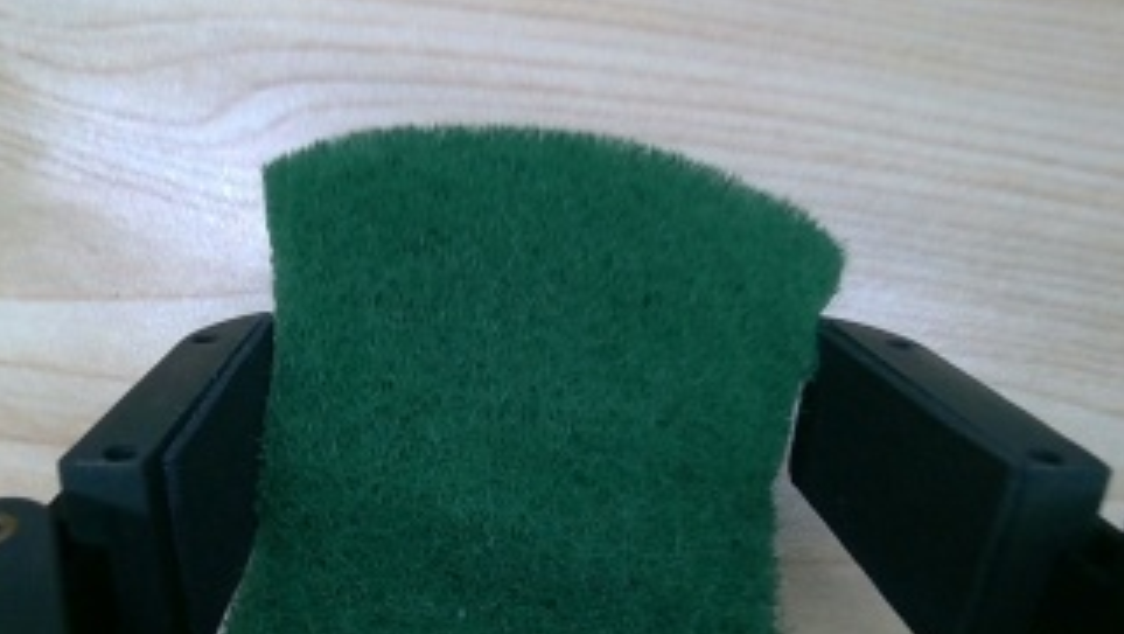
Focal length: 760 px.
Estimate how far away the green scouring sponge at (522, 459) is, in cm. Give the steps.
True span ≈ 5.6 cm
Endpoints: (268, 433), (766, 484)
Span in the image = √((766 − 268)² + (484 − 433)²) = 501 px
Depth = focal length × true span ÷ span in the image = 760 × 5.6 ÷ 501 = 8.5 cm
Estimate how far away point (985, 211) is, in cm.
13.0
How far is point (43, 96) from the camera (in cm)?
13.2
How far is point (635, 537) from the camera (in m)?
0.08
